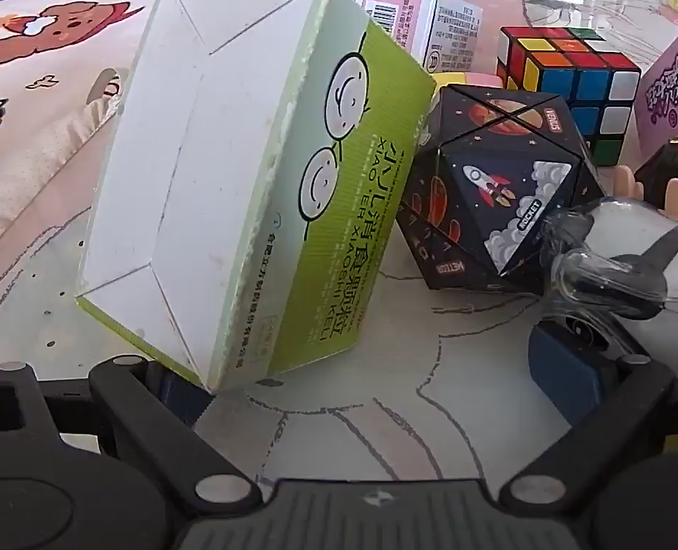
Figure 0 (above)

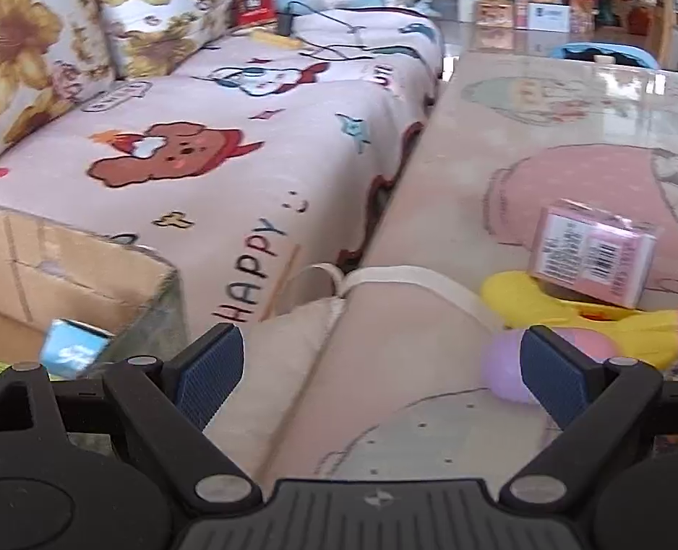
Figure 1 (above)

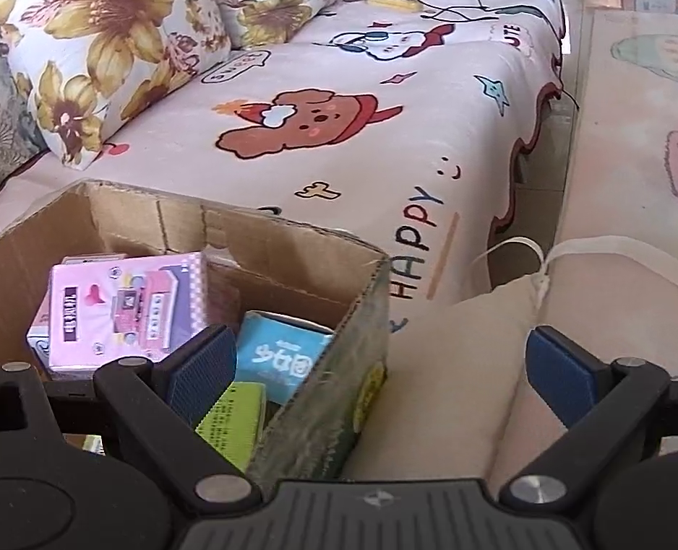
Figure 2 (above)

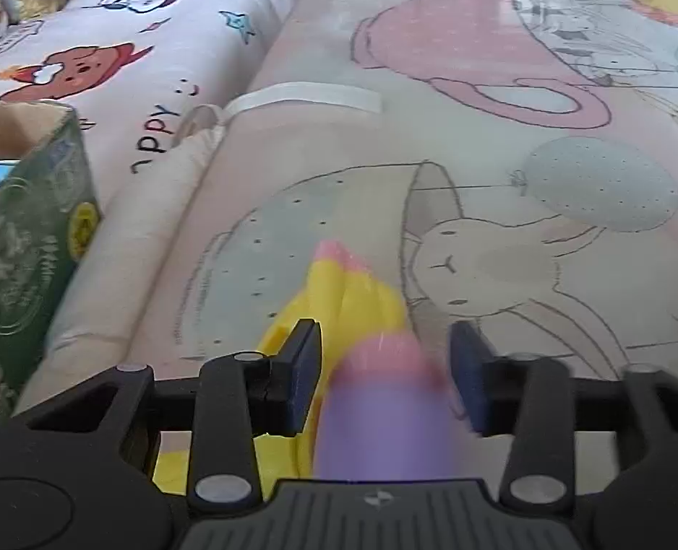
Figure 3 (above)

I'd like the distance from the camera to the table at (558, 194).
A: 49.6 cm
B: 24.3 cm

B

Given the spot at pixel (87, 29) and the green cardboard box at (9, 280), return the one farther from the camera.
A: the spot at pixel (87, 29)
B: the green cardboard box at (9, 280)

A

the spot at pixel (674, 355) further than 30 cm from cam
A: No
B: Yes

A

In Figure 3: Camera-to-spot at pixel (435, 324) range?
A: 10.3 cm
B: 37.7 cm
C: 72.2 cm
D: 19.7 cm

D

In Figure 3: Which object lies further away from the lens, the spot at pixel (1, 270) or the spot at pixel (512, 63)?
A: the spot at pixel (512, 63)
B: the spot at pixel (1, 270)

A

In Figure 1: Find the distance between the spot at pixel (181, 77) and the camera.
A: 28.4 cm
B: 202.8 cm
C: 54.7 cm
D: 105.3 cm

D

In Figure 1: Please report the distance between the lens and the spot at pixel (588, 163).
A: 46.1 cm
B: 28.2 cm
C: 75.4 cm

A

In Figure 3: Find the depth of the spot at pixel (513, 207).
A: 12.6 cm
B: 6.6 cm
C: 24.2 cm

C

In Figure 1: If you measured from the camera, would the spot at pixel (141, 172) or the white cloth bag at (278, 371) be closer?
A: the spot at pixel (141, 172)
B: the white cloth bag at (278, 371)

B

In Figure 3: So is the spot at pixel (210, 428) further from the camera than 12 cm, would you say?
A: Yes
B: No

B

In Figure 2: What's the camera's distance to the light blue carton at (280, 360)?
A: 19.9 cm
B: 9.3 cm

A

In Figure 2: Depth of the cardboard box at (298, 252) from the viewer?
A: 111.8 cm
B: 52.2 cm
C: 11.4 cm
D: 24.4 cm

D

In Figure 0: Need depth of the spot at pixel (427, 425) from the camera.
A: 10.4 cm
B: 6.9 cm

A

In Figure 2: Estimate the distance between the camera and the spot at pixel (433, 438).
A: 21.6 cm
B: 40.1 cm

A

